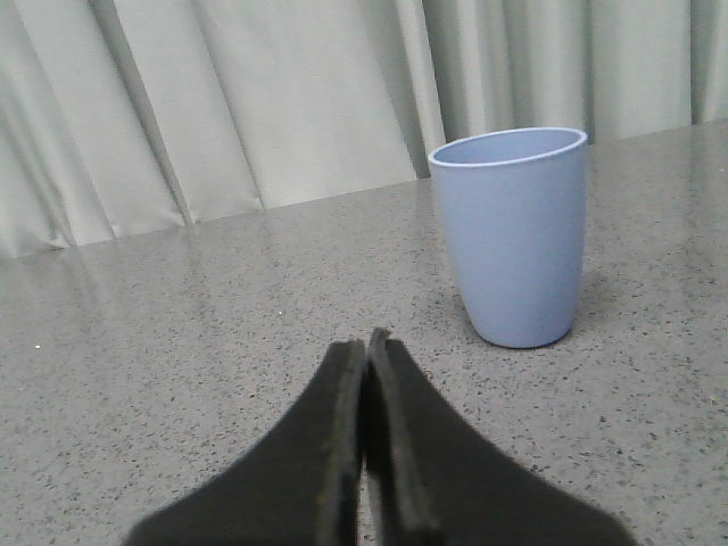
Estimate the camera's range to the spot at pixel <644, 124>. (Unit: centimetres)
70.6
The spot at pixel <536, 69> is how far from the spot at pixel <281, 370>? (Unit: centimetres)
53.3
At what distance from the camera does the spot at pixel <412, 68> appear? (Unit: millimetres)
659
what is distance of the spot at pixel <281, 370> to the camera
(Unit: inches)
12.7
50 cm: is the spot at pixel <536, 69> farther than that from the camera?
yes
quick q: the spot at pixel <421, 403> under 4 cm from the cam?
no
